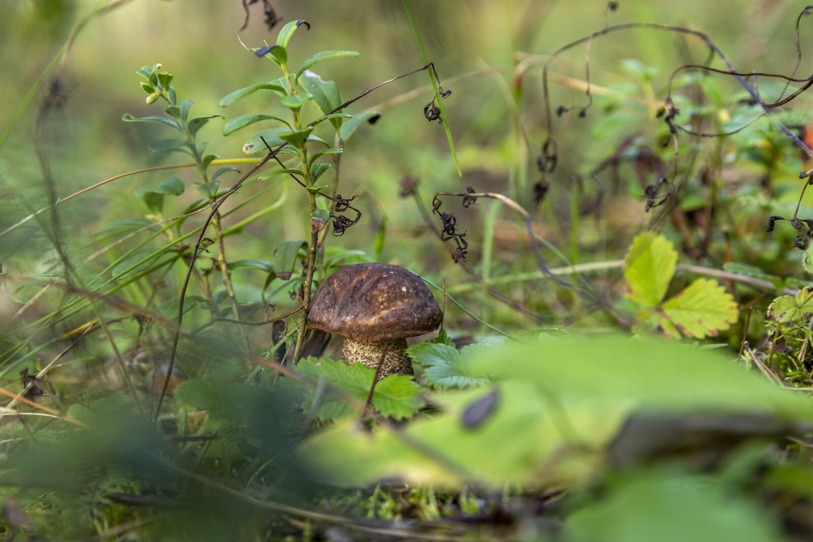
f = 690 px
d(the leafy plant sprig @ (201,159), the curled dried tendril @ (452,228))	9.8 centimeters
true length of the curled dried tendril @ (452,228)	2.7 centimeters
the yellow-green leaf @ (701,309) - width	2.4 centimeters
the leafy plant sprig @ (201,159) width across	3.5 centimeters
